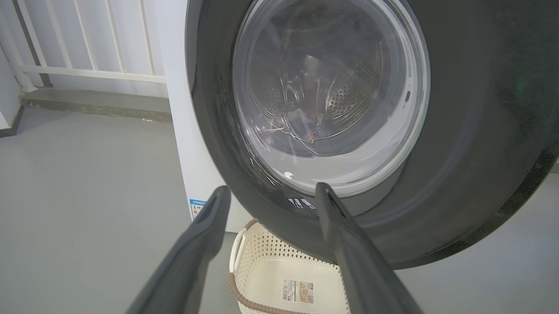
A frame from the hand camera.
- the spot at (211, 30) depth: 13.2 inches
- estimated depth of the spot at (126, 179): 31.2 inches
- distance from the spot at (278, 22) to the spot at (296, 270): 22.4 inches
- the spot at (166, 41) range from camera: 14.3 inches
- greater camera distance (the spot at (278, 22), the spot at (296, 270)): the spot at (296, 270)
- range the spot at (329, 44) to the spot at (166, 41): 11.3 inches
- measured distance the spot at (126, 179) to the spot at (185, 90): 23.4 inches
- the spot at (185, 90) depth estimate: 16.1 inches
